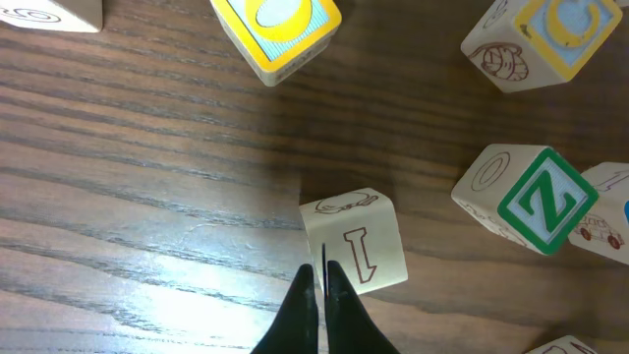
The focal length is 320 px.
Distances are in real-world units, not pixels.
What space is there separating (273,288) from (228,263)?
2.2 centimetres

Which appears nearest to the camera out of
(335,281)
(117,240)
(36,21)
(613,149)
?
(335,281)

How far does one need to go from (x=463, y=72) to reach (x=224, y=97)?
0.327ft

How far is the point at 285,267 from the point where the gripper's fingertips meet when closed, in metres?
0.04

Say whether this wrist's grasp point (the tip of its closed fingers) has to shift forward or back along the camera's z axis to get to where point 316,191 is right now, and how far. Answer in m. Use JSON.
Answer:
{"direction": "forward", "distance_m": 0.038}

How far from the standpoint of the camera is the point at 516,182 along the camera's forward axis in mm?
110

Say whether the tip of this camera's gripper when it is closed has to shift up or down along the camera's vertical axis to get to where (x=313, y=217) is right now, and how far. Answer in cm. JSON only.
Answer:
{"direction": "up", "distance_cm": 2.0}

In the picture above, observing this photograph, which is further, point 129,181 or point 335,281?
point 129,181

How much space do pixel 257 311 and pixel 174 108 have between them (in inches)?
3.55

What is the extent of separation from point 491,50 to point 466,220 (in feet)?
0.23

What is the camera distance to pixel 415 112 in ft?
0.44

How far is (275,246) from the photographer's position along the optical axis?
0.13 metres

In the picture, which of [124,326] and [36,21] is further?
[124,326]

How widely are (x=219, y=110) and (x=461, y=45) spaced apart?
0.338ft

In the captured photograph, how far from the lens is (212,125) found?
125 millimetres

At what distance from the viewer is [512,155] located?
12.0 centimetres

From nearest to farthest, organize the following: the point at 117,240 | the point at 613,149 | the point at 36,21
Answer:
1. the point at 36,21
2. the point at 117,240
3. the point at 613,149

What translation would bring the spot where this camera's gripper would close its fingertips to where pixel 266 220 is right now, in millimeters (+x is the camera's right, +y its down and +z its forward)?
(-18, -16, 38)

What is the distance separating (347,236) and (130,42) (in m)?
0.11

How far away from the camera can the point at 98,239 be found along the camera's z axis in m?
0.12

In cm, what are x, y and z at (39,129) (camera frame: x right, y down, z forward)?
(-10.2, -1.7, 11.8)

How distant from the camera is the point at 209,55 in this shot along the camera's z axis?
12.2 centimetres

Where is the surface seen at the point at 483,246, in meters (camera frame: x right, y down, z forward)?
(0.079, 0.032, 0.145)

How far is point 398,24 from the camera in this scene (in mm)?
129

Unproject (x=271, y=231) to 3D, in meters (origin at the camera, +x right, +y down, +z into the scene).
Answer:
(-0.016, 0.023, 0.133)

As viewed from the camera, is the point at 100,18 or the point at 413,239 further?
the point at 413,239

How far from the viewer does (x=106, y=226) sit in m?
0.12
